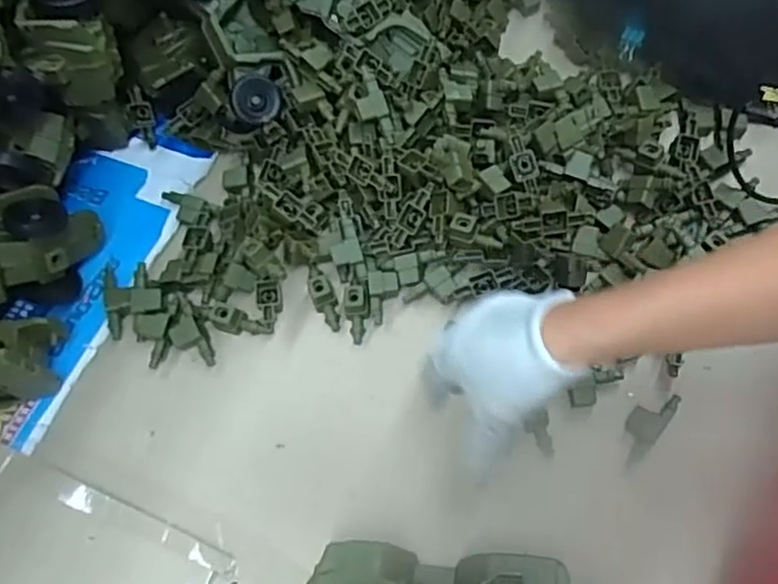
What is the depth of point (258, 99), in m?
0.606
